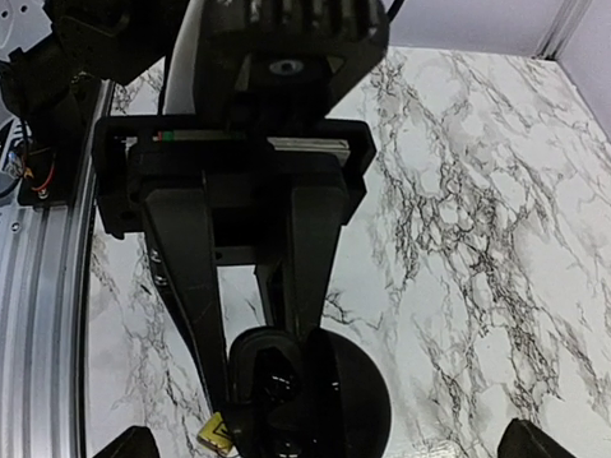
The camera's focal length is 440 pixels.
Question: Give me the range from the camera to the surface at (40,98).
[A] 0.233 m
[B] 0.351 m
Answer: [B]

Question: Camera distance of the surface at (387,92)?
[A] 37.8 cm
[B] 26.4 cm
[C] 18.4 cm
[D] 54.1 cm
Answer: [D]

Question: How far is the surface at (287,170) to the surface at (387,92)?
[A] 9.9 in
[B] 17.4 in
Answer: [B]

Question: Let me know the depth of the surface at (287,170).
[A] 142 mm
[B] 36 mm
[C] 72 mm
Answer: [A]

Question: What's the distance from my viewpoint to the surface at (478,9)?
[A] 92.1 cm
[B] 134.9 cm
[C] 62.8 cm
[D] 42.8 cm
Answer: [C]

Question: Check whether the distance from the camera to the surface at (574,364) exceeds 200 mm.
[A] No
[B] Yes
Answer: [B]

